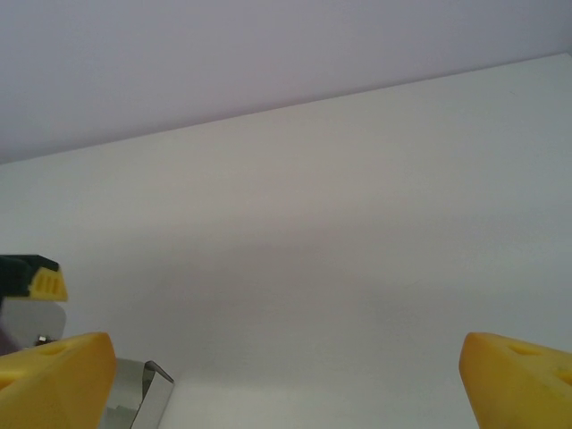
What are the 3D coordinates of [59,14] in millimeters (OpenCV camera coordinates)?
(-360, -314, 544)

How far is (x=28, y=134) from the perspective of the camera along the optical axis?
740 mm

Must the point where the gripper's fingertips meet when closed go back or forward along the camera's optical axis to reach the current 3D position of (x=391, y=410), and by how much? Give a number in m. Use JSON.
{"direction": "forward", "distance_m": 0.161}

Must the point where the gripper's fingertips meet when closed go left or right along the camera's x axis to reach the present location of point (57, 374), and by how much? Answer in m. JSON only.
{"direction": "left", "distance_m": 0.048}

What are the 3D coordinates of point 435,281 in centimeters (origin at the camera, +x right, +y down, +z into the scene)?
(13.4, 6.0, 31.4)

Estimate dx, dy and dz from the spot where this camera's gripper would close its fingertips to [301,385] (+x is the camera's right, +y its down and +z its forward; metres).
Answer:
(0.010, 0.104, 0.190)

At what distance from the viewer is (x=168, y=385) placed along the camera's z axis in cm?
30.5

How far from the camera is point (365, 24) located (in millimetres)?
520

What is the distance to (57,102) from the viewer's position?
2.205ft

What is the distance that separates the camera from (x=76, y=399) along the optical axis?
78mm

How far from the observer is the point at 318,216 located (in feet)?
1.327

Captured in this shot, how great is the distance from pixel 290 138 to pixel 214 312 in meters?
0.286

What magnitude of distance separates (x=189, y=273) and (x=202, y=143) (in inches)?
10.37

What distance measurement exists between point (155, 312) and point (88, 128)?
519mm

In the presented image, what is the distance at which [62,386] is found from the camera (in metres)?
0.073

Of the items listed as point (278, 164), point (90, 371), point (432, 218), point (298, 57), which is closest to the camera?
point (90, 371)

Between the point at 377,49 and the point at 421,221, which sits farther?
the point at 377,49

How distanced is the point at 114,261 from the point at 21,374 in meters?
0.412

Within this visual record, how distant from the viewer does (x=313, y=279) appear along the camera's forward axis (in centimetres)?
35.0

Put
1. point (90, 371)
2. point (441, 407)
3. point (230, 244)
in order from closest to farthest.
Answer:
point (90, 371) < point (441, 407) < point (230, 244)

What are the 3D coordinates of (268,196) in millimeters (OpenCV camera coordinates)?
(-25, -23, 451)

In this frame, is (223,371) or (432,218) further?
(432,218)

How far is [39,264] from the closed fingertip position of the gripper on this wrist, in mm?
212

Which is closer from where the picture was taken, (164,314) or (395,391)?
(395,391)

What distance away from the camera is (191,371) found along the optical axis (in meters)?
0.316

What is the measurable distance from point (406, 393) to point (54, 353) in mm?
252

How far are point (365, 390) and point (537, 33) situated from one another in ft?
1.846
